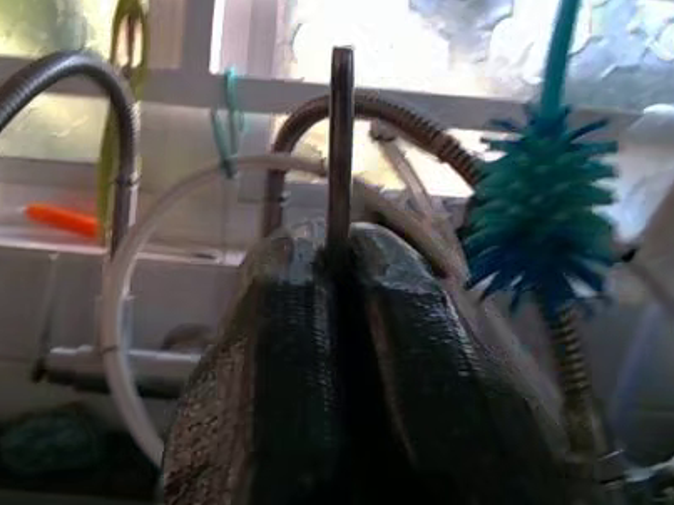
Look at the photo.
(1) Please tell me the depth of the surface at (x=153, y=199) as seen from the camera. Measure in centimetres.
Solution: The camera is 42.9 cm from the surface at (x=153, y=199).
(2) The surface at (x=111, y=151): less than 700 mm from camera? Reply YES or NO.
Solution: YES
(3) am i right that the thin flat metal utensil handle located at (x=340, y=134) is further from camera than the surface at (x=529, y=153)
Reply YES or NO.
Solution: NO
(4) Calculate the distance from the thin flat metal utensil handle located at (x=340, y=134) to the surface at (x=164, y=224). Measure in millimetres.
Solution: Just about 365 mm.
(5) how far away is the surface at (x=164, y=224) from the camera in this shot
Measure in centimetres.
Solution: Depth: 44.4 cm.
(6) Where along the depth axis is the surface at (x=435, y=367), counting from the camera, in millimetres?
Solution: It's roughly 66 mm from the lens.
